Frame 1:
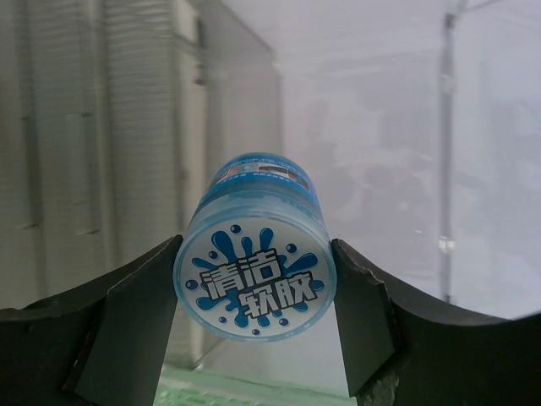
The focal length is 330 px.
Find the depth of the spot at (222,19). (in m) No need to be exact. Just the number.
0.34
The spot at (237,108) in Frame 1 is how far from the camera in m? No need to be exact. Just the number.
0.36
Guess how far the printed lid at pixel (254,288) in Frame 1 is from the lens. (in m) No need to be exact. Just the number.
0.13
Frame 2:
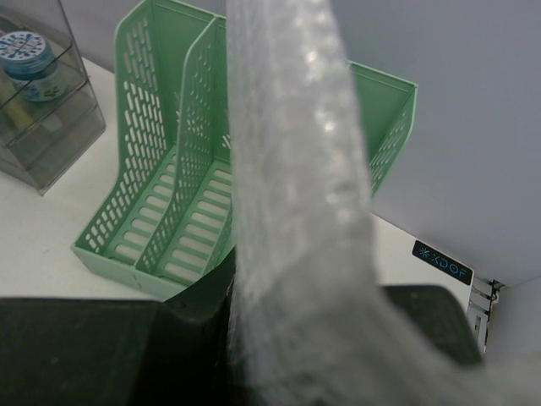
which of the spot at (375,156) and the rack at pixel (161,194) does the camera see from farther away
rack at pixel (161,194)
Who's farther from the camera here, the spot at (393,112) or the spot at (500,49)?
spot at (393,112)
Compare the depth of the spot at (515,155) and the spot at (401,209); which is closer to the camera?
spot at (515,155)
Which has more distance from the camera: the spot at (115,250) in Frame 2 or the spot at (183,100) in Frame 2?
spot at (115,250) in Frame 2
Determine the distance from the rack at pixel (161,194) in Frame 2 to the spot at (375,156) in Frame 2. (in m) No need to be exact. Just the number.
0.34
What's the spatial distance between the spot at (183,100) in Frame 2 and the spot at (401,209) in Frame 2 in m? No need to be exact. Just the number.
0.41
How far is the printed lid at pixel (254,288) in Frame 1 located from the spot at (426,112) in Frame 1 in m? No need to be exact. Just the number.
0.35
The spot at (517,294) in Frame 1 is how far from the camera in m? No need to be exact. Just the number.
0.38
